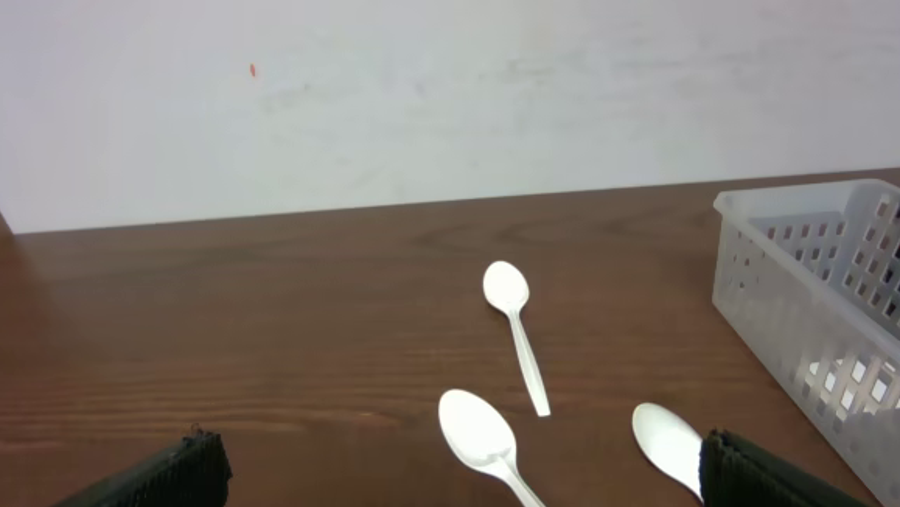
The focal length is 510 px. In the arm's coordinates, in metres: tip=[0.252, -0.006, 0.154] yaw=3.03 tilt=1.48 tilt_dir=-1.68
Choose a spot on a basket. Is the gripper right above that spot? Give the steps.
Basket: pixel (877, 341)
Where the gripper would land: below the image
Gap right in the image ≈ 0.192 m
Gap up in the image ≈ 0.120 m
Image right, in the arm's axes = (cos(yaw), sin(yaw)) = (cos(3.03), sin(3.03)) = (-0.994, 0.111)
Image up, in the arm's axes = (-sin(yaw), cos(yaw)) = (-0.111, -0.994)
Move = gap right × image right + gap up × image up = 0.192 × (-0.994, 0.111) + 0.120 × (-0.111, -0.994) = (-0.204, -0.098) m
Goal = tip + move = (0.252, -0.006) + (-0.204, -0.098) = (0.048, -0.104) m
Length of the move = √((-0.204)² + (-0.098)²) = 0.226 m
Lined up (within 0.02 m)? 0.226 ≥ 0.02, so no
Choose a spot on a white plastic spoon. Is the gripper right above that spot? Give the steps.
White plastic spoon: pixel (669, 442)
Where the gripper would land: below the image
Gap right in the image ≈ 0.114 m
Gap up in the image ≈ 0.135 m
Image right, in the arm's axes = (cos(yaw), sin(yaw)) = (cos(3.03), sin(3.03)) = (-0.994, 0.111)
Image up, in the arm's axes = (-sin(yaw), cos(yaw)) = (-0.111, -0.994)
Move = gap right × image right + gap up × image up = 0.114 × (-0.994, 0.111) + 0.135 × (-0.111, -0.994) = (-0.128, -0.122) m
Goal = tip + move = (0.252, -0.006) + (-0.128, -0.122) = (0.124, -0.128) m
Length of the move = √((-0.128)² + (-0.122)²) = 0.177 m
Lined up (within 0.02 m)? 0.177 ≥ 0.02, so no
